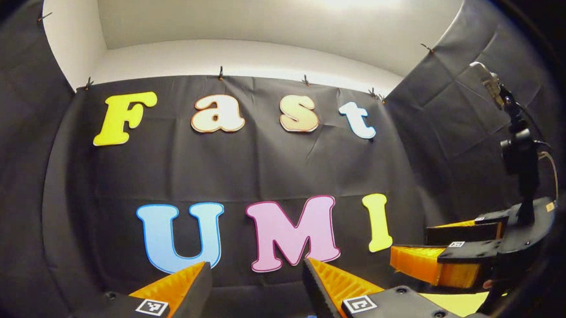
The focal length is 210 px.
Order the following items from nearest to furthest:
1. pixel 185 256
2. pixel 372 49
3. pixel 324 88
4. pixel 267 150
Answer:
pixel 185 256, pixel 267 150, pixel 324 88, pixel 372 49

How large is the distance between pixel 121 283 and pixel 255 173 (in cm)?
76.9

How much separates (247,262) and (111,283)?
587 mm

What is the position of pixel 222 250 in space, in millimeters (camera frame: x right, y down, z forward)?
(-210, 371, 646)

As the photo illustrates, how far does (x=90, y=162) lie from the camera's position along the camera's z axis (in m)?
0.603

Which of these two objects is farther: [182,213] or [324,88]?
[324,88]

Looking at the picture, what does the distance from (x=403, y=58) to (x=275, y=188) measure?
213.4cm

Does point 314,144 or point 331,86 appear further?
point 331,86

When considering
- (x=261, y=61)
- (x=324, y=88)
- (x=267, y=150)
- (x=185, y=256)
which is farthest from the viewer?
(x=261, y=61)

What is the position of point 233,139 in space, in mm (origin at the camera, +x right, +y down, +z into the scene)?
(-198, -95, 822)

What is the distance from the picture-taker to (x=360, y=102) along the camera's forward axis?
112.9 centimetres

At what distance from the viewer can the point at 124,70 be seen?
3.237 feet

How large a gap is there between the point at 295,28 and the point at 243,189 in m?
1.598

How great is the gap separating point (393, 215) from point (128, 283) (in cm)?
123.6

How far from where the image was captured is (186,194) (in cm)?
68.7

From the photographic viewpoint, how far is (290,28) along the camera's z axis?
1.438 m

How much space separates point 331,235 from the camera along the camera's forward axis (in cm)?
76.8

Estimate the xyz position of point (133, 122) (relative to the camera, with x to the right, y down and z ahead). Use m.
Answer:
(-0.647, -0.204, 0.728)

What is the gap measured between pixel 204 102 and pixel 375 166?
88.9 cm

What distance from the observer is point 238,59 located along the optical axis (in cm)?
123.2

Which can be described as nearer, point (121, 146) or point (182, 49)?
point (121, 146)

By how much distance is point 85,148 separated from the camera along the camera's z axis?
2.009 ft

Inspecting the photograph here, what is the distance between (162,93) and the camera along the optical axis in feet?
2.686
